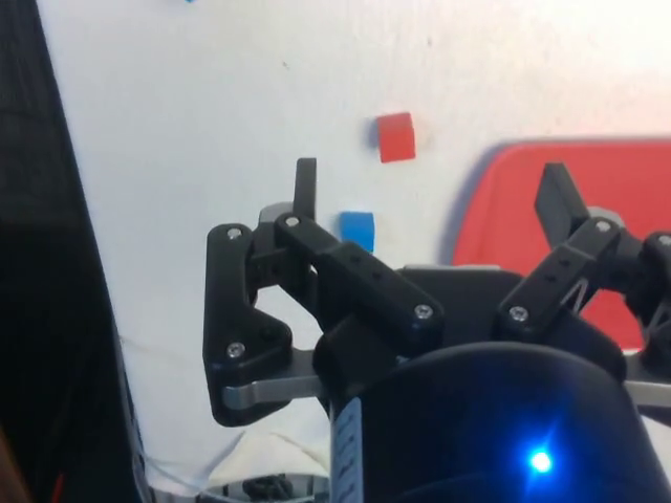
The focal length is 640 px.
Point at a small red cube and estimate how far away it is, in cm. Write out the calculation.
Location: (395, 136)
Endpoints: (394, 114), (398, 160)
Apparent span = √((398 - 394)² + (160 - 114)²) = 46 px
Actual span ≈ 3.8 cm
Depth = focal length × actual span / apparent span = 640 × 3.8 / 46 = 52.9 cm
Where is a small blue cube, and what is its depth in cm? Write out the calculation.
Location: (358, 227)
Endpoints: (338, 232), (374, 232)
Apparent span = 374 - 338 = 36 px
Actual span ≈ 3.5 cm
Depth = focal length × actual span / apparent span = 640 × 3.5 / 36 = 62.2 cm
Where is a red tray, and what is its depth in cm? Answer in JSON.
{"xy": [629, 173], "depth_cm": 57.3}
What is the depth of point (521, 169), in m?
0.568
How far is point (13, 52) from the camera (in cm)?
131.1
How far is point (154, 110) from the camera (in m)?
0.530
